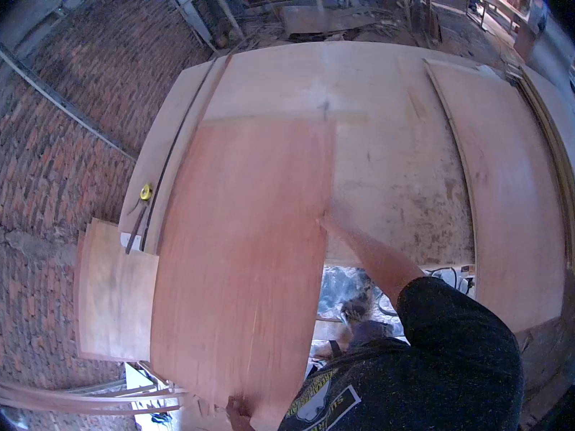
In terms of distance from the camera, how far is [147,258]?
62.51 inches

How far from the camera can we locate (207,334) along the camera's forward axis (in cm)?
64.8

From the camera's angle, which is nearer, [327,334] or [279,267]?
[279,267]

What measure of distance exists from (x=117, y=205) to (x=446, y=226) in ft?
7.791

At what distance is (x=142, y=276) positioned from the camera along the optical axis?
1.507 meters

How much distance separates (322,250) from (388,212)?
24.8cm

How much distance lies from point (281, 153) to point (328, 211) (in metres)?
0.290

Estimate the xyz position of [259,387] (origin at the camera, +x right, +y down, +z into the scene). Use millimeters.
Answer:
(-84, 554, 550)

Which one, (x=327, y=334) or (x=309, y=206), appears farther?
(x=327, y=334)

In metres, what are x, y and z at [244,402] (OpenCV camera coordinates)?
(-0.136, 0.626, 0.532)

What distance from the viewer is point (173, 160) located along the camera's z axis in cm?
92.0

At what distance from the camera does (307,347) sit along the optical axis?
0.578 m

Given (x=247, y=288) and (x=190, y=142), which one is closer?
(x=247, y=288)

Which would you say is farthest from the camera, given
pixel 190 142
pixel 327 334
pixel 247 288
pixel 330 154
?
pixel 327 334

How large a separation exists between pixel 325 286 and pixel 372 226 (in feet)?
2.753

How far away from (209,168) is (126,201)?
0.544m

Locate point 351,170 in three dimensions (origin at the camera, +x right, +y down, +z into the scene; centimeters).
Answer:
(22.0, -15.5, 73.1)

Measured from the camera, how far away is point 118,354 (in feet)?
3.840

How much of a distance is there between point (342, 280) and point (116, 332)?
1850 mm

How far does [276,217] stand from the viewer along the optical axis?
0.737m

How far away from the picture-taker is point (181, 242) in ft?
2.578

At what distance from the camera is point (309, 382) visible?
322mm

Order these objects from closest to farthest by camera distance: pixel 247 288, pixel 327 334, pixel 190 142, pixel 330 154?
pixel 247 288
pixel 330 154
pixel 190 142
pixel 327 334
